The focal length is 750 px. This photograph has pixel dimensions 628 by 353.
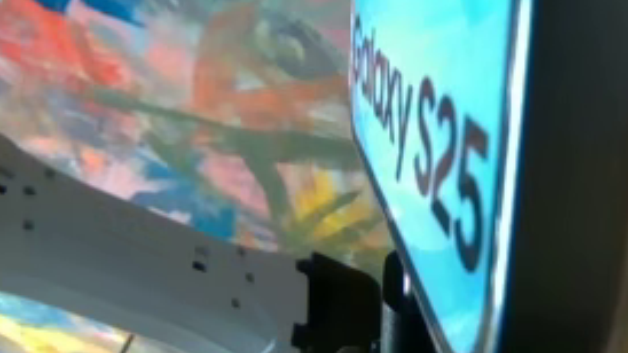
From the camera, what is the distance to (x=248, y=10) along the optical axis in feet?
3.325

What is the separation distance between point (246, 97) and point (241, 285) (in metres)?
0.751

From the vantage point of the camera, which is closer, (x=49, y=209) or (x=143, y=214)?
(x=49, y=209)

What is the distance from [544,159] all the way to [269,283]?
1.291 ft

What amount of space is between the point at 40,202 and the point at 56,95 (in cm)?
87.4

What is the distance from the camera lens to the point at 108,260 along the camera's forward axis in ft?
1.266

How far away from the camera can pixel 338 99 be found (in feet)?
3.704

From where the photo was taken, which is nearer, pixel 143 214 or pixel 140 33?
pixel 143 214

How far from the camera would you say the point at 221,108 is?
1.177m

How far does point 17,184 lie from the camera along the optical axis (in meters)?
0.370

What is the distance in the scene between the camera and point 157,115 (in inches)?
47.39

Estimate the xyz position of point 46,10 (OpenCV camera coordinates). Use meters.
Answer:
(-0.368, -0.232, 1.054)

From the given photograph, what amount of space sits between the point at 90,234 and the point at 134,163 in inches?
37.28

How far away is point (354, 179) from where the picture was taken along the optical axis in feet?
4.191

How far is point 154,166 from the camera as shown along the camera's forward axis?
1.307m

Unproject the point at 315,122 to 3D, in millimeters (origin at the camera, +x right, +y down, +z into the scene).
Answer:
(4, -86, 1177)
